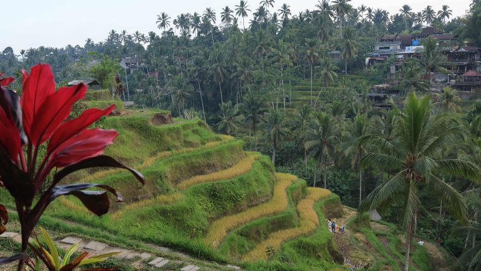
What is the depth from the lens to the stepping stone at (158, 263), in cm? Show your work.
Edge pixels: (148, 264), (169, 260)
Real size parallel to the image plane ≈ 29.0 cm
Size in the image = √((169 - 148)² + (264 - 260)²) = 21 px
Focal length ≈ 430 px
Distance = focal length · real size / size in the image = 430 · 29.0 / 21 = 593.8 cm
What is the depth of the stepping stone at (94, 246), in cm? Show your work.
Edge pixels: (85, 244), (106, 248)
Real size parallel to the image plane ≈ 34.1 cm
Size in the image = √((106 - 85)² + (248 - 244)²) = 21 px
Distance = focal length · real size / size in the image = 430 · 34.1 / 21 = 698.2 cm
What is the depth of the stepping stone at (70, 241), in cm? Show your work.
Edge pixels: (59, 241), (81, 240)
Real size parallel to the image plane ≈ 36.7 cm
Size in the image = √((81 - 59)² + (241 - 240)²) = 22 px
Distance = focal length · real size / size in the image = 430 · 36.7 / 22 = 717.3 cm
